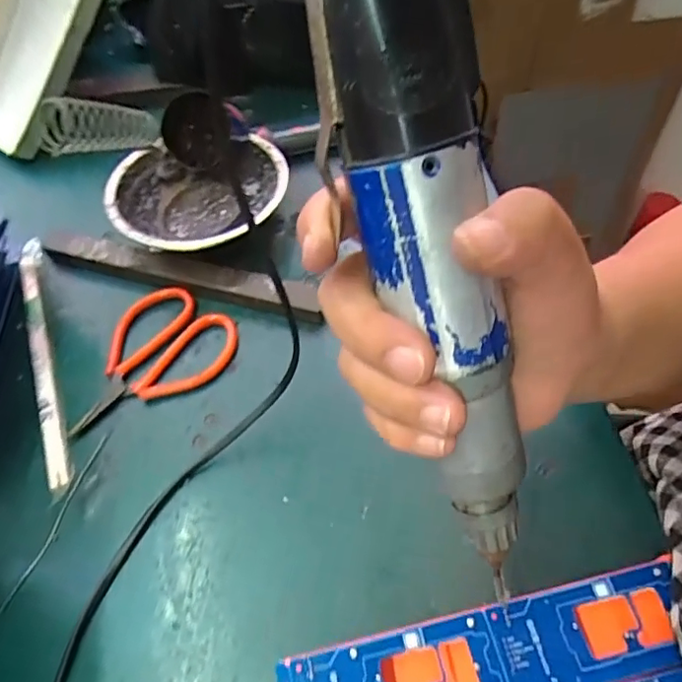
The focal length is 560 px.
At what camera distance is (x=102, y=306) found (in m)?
0.400

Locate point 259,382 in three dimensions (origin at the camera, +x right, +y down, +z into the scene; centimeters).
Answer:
(-5.0, 2.6, 34.6)

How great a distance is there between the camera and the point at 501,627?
249 millimetres

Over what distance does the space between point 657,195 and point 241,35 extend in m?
0.746

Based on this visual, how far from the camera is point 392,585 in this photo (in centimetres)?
28.2

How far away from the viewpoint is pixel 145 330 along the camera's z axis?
1.219ft

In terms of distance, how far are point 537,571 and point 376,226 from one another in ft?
0.674

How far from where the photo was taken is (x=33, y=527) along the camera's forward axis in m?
0.305

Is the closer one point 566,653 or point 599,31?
point 566,653

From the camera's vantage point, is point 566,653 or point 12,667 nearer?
point 566,653

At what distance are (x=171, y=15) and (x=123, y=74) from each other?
114 millimetres

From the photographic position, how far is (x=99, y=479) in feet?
1.047

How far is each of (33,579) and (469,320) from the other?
0.271 meters

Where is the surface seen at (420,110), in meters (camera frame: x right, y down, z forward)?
(0.021, -0.060, 0.146)

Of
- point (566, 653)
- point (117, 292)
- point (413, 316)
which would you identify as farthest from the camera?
point (117, 292)

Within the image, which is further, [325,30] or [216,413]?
[216,413]

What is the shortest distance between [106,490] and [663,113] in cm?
88.2

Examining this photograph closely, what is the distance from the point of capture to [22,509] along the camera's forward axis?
0.311 m

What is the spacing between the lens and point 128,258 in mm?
395

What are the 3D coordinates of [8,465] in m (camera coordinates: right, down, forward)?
(-0.196, 0.073, 0.328)

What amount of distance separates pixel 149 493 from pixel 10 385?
12.9 cm

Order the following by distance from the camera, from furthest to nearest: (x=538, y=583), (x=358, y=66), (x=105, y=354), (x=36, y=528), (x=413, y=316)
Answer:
1. (x=105, y=354)
2. (x=36, y=528)
3. (x=538, y=583)
4. (x=413, y=316)
5. (x=358, y=66)

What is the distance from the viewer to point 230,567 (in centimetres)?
29.2
